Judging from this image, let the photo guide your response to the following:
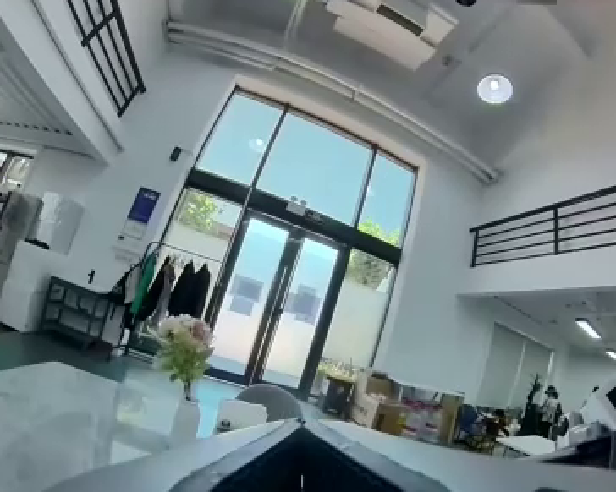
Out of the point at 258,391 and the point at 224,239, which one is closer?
the point at 258,391

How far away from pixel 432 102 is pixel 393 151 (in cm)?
147.6

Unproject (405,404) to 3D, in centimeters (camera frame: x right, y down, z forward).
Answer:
(131.8, 204.7, 282.7)

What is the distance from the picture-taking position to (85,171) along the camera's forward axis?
9.564 ft

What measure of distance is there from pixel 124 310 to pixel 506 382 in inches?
286.85

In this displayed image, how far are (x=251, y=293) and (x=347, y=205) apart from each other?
209.1 centimetres

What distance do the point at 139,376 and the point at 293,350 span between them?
205.3 cm

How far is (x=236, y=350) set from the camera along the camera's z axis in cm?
323.6

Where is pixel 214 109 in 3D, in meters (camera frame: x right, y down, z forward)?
(-1.377, -2.112, 3.652)

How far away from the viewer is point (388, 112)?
4.19 metres

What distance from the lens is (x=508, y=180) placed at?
4.26 metres

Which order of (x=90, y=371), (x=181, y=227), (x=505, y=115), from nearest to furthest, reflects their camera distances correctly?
1. (x=90, y=371)
2. (x=181, y=227)
3. (x=505, y=115)

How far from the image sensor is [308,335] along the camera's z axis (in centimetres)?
355.3

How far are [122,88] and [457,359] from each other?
6823 millimetres

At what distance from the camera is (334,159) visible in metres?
4.37

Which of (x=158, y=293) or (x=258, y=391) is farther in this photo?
(x=158, y=293)

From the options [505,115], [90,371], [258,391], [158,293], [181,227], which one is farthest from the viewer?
[505,115]

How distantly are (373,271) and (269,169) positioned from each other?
2.29 m

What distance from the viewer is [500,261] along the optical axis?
3.79m

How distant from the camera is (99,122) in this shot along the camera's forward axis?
249.4 centimetres

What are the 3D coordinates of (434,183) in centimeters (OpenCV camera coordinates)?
(230.8, -121.7, 454.9)

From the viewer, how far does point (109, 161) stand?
9.808 feet

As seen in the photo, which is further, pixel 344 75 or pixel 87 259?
pixel 344 75
